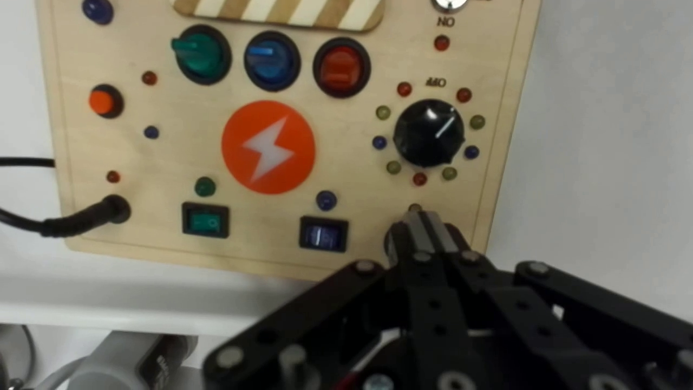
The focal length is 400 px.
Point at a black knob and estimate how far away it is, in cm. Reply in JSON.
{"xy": [429, 132], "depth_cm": 15.2}
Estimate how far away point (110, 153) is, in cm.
17.2
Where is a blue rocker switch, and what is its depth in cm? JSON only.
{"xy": [324, 234], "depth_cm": 17.5}
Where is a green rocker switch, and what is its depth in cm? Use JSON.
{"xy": [206, 220], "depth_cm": 17.7}
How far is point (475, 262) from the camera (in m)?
0.126
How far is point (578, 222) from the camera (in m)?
0.189
